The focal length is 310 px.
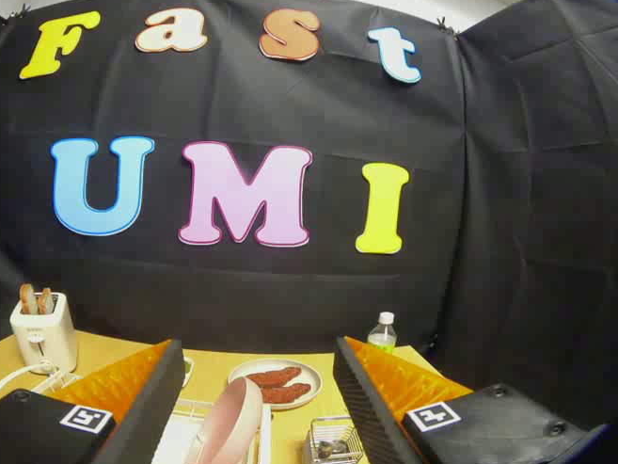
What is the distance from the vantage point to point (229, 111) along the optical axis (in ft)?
2.438

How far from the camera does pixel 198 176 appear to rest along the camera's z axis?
2.409ft

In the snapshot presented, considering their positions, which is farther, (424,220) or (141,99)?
(424,220)

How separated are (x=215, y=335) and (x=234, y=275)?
20.8cm

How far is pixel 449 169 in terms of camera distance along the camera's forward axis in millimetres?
965

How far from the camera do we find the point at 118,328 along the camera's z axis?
2.307 feet

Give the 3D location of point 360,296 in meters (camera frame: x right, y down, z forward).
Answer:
(0.157, 0.217, 0.890)

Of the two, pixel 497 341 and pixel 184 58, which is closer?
pixel 184 58

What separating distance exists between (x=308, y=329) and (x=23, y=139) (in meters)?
1.067

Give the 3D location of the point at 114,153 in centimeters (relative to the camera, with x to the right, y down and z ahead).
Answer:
(-50.3, -23.4, 66.4)

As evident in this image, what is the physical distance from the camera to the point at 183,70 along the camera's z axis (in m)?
0.696

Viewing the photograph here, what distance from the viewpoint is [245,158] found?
0.766 metres

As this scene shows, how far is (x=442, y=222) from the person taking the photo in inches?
38.32

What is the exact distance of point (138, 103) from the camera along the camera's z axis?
26.43 inches

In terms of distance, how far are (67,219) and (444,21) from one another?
1.640 meters

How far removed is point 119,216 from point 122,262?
5.41 inches

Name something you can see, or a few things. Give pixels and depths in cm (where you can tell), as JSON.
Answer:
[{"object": "clear bottle", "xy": [382, 332]}, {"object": "white toaster", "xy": [43, 333], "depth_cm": 39.5}, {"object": "small wire basket", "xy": [332, 449]}, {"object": "flat white dish", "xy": [276, 385], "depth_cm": 58.0}, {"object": "pink plate", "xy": [229, 430]}]

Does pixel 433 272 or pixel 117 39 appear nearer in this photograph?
pixel 117 39
